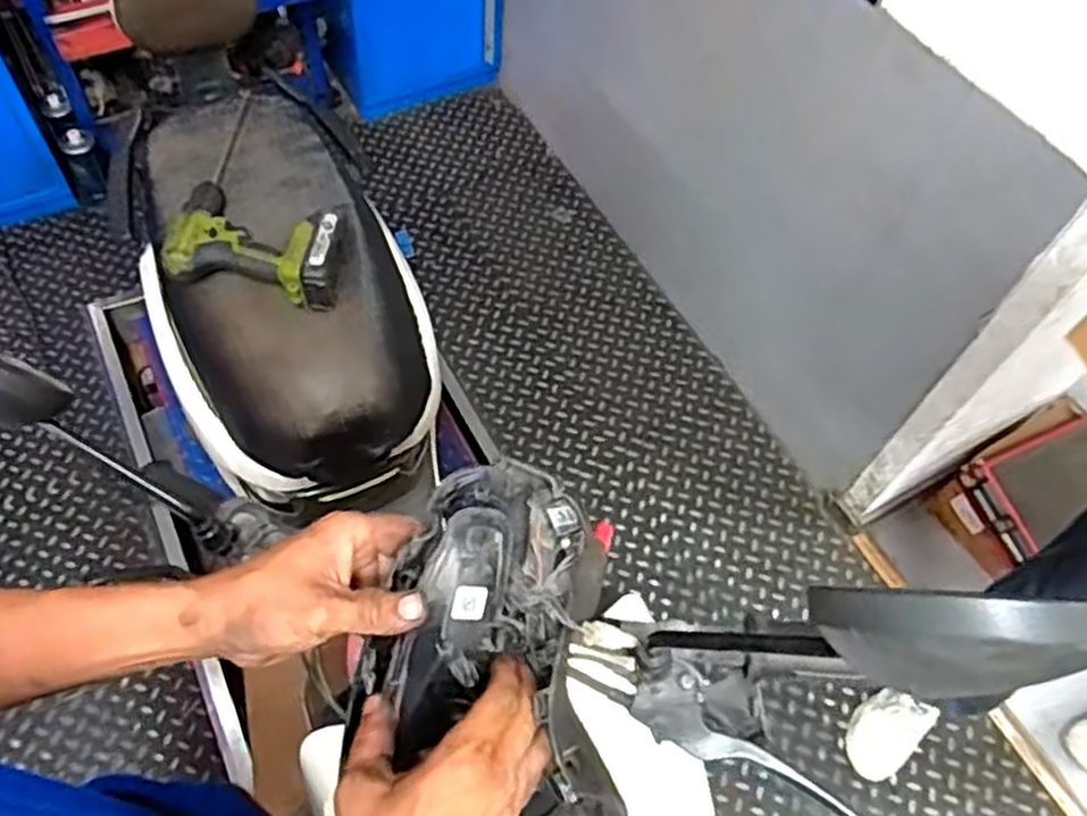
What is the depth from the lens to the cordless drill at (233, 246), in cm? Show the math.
Edges: (248, 92), (208, 276)
Actual span parallel to the image plane ≈ 24.6 cm
Apparent span = √((248 - 208)² + (276 - 92)²) = 188 px
Focal length ≈ 840 px
Depth = focal length · actual span / apparent span = 840 · 24.6 / 188 = 109.9 cm
